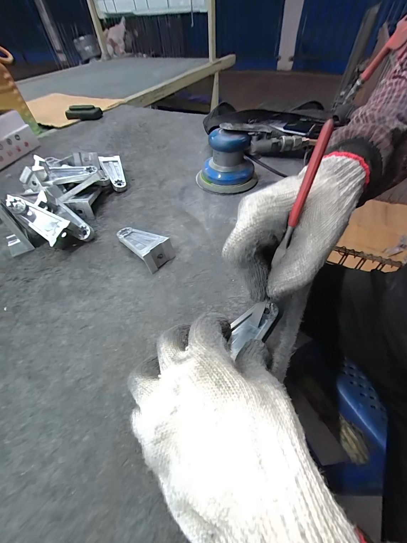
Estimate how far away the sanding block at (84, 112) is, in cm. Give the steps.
Opposite edges: (65, 112), (103, 113)
Physical span: about 12.1 cm
Span in pixels = sqrt((103 - 65)^2 + (113 - 112)^2) = 38 px
Focal length: about 220 px
Distance from the camera = focal length * physical span / span in pixels = 220 * 12.1 / 38 = 70.1 cm
